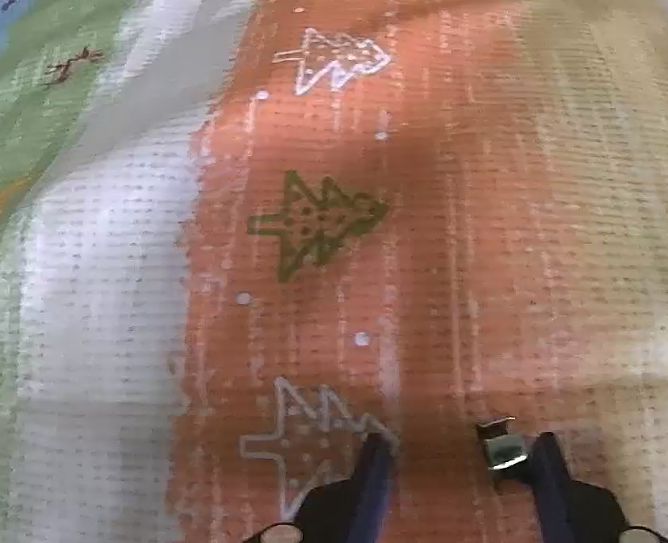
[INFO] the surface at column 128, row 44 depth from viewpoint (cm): 20.6
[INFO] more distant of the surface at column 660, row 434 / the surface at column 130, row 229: surface at column 130, row 229
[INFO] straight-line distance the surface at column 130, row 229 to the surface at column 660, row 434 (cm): 17.3
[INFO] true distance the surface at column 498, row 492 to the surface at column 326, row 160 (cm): 11.2
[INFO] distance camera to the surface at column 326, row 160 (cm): 15.6
